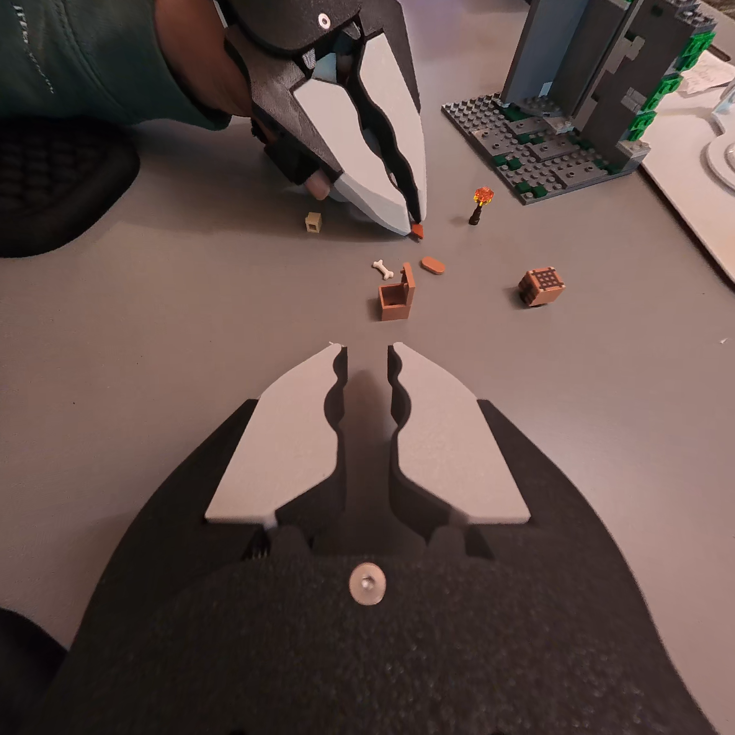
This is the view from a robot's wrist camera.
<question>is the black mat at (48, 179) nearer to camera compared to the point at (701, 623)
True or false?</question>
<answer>false</answer>
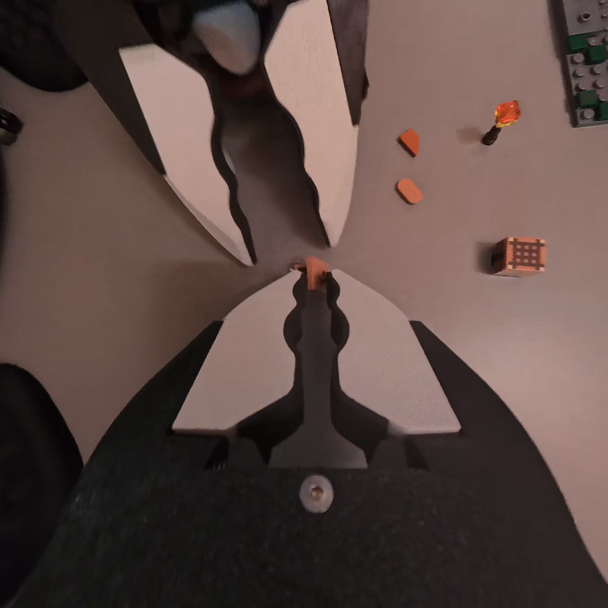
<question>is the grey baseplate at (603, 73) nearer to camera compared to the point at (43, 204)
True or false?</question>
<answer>true</answer>
